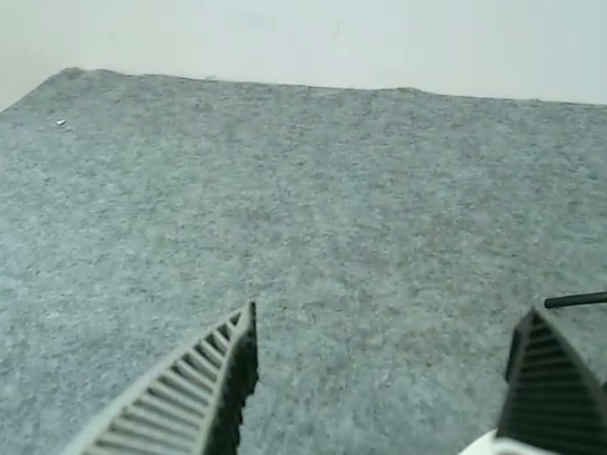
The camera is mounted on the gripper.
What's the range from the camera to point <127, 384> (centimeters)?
24.6 cm.
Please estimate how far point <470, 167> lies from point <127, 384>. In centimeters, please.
25.8 cm.
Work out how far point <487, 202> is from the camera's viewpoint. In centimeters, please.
32.3 cm.
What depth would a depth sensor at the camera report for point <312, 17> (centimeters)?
43.0 cm.
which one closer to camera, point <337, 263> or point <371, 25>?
Point <337, 263>.
